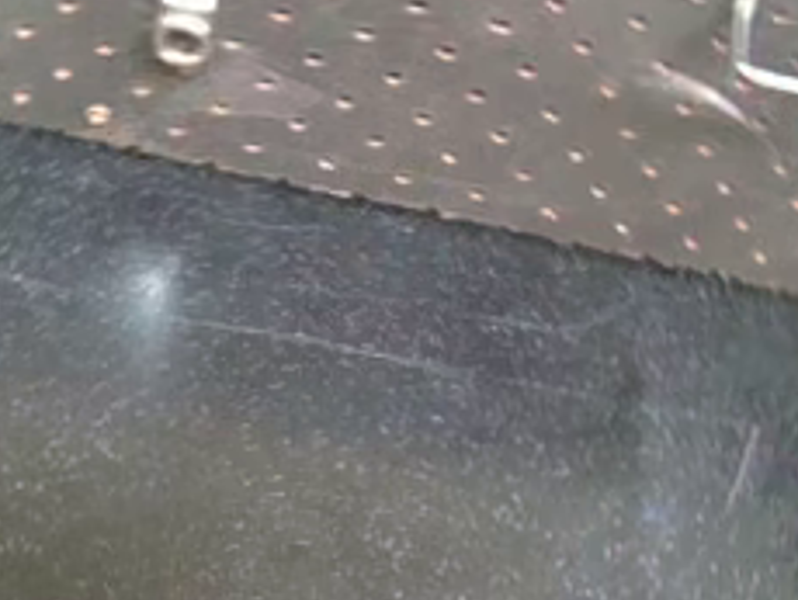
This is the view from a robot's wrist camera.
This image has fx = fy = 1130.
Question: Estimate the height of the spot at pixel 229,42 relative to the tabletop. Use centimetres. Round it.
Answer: 5cm

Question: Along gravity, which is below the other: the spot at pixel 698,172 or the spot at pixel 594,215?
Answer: the spot at pixel 594,215

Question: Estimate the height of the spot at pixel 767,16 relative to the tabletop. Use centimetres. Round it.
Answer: 10cm

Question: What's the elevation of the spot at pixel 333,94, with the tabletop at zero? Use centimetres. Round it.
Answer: 4cm

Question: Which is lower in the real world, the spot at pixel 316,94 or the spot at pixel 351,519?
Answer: the spot at pixel 351,519

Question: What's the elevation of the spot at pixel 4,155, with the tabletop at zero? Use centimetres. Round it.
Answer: 0cm

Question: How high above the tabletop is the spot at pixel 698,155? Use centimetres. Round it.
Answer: 5cm

